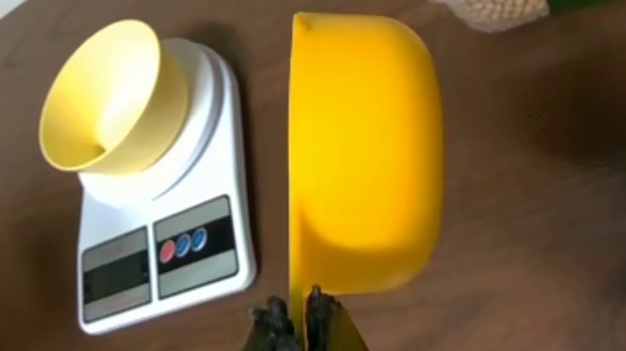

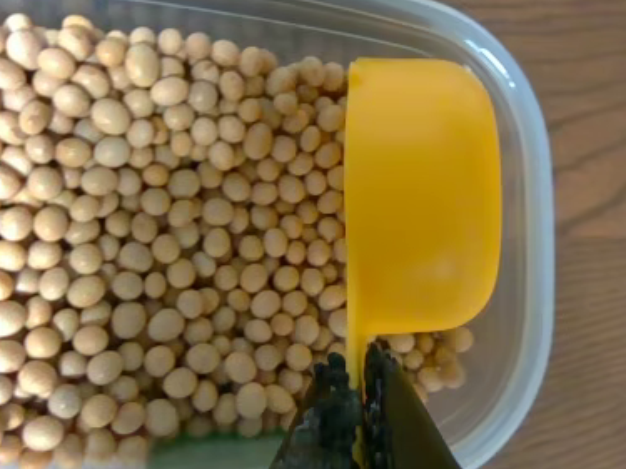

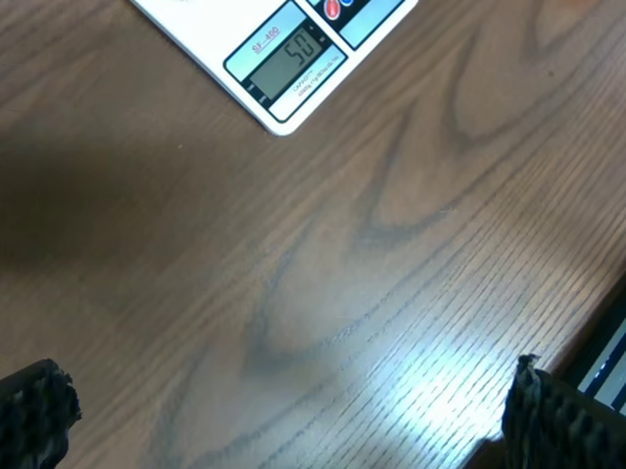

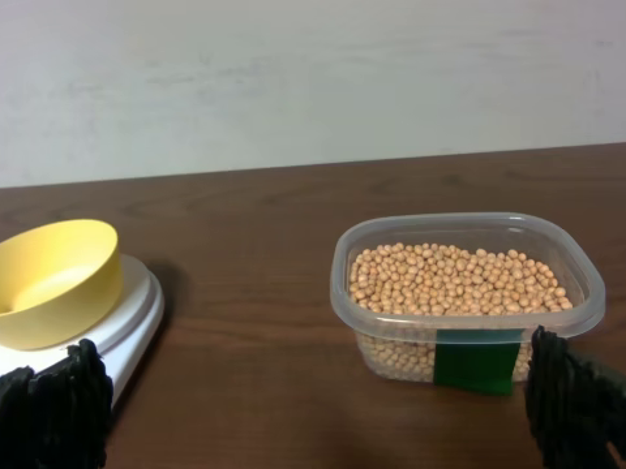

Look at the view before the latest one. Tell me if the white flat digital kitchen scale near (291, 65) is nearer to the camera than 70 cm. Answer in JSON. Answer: {"estimate": true}
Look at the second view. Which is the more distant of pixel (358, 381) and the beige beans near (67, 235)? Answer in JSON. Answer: {"estimate": "beige beans near (67, 235)"}
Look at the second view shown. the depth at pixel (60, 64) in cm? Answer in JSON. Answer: {"estimate_cm": 11.3}
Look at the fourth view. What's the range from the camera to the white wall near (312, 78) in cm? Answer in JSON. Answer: {"estimate_cm": 55.7}
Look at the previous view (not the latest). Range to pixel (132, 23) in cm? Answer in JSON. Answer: {"estimate_cm": 30.6}
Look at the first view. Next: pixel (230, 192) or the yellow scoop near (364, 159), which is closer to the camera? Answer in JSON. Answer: {"estimate": "yellow scoop near (364, 159)"}
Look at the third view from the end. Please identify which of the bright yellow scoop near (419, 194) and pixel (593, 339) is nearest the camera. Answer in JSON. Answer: {"estimate": "bright yellow scoop near (419, 194)"}
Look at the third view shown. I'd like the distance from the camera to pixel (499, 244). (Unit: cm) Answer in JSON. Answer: {"estimate_cm": 33.6}
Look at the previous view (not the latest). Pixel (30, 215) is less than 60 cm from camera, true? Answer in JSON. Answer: {"estimate": true}
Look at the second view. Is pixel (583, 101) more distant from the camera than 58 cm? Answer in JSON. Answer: {"estimate": false}
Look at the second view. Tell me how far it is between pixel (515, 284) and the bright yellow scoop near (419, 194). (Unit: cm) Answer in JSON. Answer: {"estimate_cm": 5.8}
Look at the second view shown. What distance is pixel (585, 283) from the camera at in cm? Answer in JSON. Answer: {"estimate_cm": 23.7}
